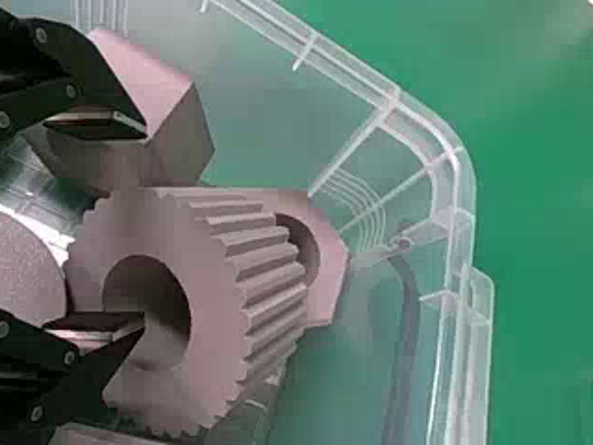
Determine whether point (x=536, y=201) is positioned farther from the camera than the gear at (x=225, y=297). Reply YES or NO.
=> YES
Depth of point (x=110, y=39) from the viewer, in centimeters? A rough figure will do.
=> Looks like 19 cm.
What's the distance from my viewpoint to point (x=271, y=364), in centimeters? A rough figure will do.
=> That's 17 cm.
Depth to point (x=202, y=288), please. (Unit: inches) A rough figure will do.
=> It's about 6 in away.
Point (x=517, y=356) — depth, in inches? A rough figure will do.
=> Approximately 14 in.
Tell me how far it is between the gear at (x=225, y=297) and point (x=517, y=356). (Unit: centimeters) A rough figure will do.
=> ~32 cm
